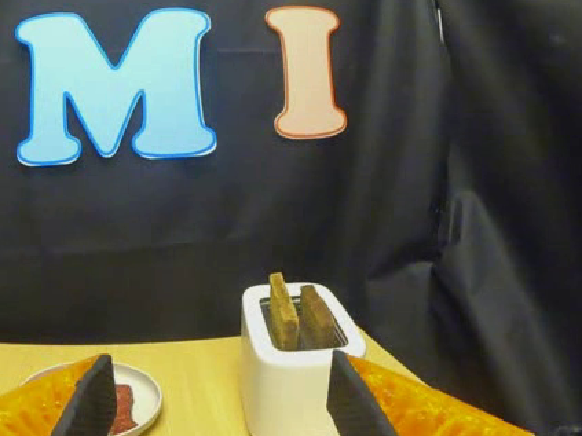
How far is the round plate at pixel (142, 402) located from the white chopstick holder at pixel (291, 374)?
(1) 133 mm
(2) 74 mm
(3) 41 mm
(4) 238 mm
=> (4)
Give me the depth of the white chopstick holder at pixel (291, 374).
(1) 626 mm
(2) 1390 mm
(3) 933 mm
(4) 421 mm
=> (4)
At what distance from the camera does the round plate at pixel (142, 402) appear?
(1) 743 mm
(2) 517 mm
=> (2)
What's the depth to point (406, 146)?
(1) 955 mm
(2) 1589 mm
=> (1)
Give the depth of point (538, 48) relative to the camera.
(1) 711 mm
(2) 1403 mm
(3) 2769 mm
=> (1)
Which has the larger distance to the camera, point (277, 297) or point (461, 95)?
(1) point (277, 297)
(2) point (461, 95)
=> (2)
